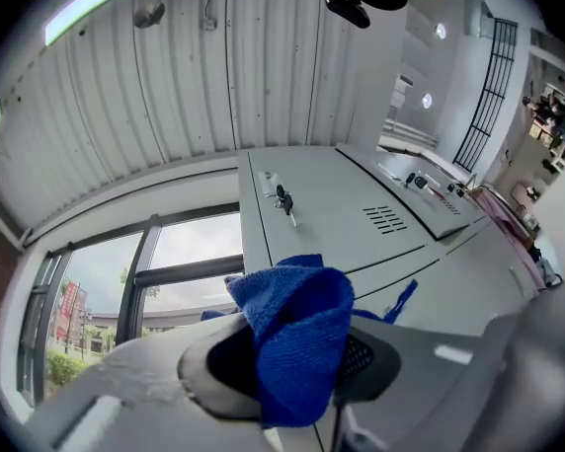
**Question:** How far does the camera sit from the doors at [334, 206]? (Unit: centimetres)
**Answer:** 24.5 cm

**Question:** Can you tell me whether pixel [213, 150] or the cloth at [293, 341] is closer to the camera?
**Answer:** the cloth at [293, 341]

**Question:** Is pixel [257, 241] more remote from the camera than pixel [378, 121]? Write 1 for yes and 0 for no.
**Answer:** 0

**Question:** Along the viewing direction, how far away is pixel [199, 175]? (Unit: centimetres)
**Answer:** 121.0 cm

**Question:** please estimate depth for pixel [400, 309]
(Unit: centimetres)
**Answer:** 12.8 cm

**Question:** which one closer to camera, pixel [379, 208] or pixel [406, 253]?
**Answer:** pixel [406, 253]

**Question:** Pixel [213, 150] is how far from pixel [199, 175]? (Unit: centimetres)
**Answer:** 28.7 cm

